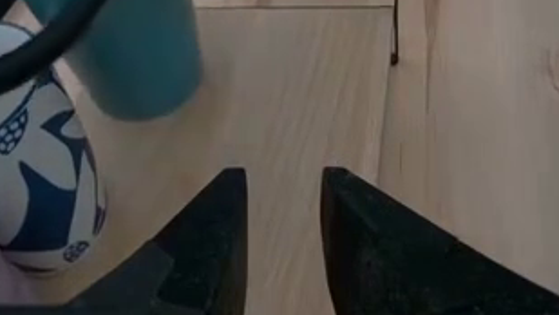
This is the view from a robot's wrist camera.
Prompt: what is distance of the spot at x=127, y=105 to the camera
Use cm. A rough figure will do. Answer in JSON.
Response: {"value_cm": 35}

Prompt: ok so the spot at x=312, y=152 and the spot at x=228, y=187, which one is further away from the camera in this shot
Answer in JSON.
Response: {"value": "spot at x=312, y=152"}

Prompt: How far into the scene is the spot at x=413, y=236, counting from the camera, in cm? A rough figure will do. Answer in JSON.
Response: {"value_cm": 8}

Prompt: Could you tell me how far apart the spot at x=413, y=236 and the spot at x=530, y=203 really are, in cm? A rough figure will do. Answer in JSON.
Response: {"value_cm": 28}

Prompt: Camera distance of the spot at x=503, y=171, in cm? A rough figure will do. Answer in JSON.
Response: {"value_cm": 35}

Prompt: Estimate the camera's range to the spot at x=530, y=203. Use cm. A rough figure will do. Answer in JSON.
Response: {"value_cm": 33}

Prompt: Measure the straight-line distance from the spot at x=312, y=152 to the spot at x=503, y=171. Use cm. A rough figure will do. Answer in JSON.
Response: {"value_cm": 12}

